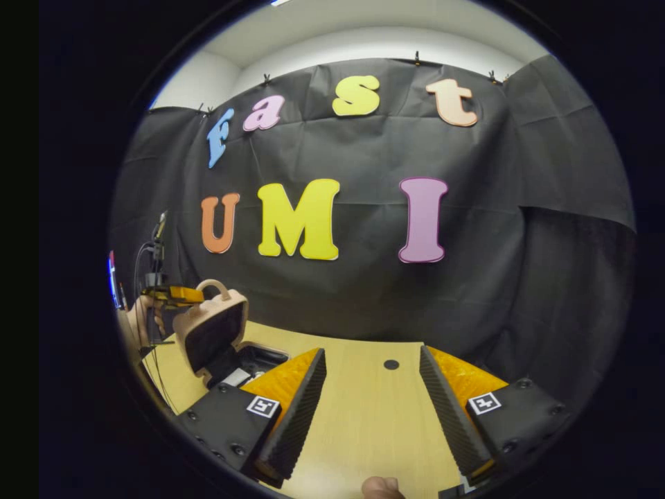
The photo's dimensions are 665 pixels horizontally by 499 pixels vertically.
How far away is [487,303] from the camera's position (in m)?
0.72

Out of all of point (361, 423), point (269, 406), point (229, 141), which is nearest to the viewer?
point (269, 406)

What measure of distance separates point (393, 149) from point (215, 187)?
838mm

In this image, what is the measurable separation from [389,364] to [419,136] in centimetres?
92.5

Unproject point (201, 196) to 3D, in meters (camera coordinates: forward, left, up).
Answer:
(1.036, 0.700, 0.330)

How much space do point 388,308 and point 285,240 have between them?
491 millimetres

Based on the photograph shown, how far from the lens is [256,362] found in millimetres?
655

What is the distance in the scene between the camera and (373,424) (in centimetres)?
41.0

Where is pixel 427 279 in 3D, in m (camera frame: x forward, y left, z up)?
(0.762, -0.341, -0.118)

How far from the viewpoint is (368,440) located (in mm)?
351

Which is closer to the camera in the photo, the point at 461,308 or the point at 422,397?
the point at 422,397

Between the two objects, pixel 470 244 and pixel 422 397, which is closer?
pixel 422 397

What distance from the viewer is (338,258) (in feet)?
2.69

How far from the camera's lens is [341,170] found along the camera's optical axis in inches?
30.42

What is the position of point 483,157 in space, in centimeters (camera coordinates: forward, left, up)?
(64.5, -53.4, 40.8)

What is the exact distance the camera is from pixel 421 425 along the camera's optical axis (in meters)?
0.38

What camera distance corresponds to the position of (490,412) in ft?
0.17

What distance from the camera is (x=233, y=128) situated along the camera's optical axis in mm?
916

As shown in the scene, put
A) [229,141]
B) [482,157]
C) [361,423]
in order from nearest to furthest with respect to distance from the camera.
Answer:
1. [361,423]
2. [482,157]
3. [229,141]

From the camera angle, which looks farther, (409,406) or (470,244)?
(470,244)

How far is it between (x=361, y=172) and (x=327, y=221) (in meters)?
0.23

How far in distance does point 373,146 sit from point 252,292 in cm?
83.5

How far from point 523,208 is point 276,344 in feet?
3.86
